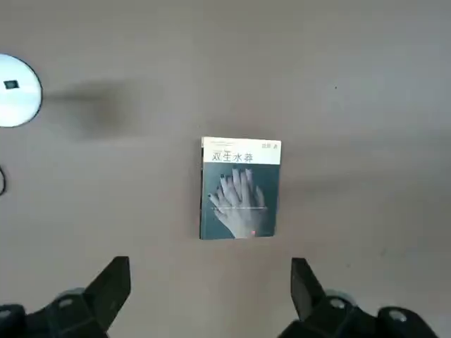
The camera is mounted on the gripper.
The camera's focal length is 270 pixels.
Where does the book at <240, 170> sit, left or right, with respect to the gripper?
right
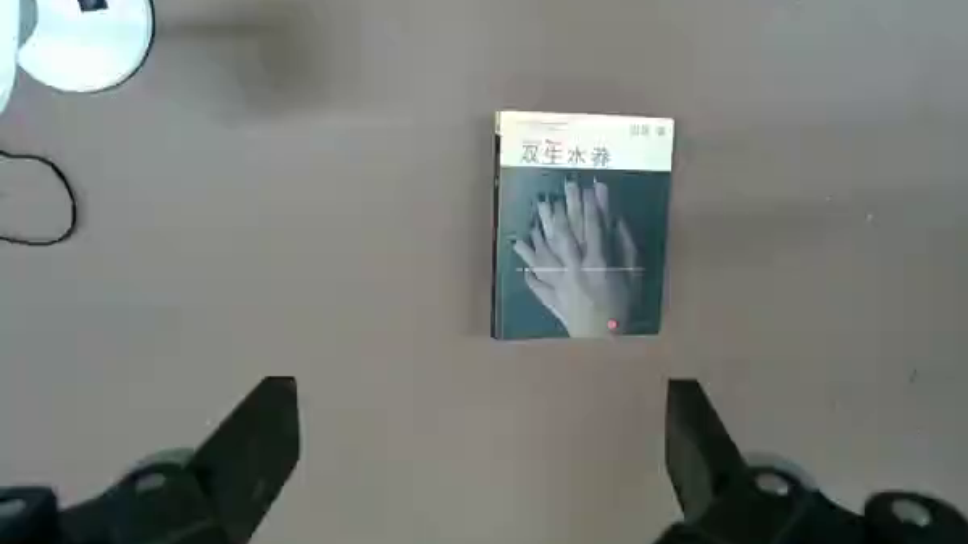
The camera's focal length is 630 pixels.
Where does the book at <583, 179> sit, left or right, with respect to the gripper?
right
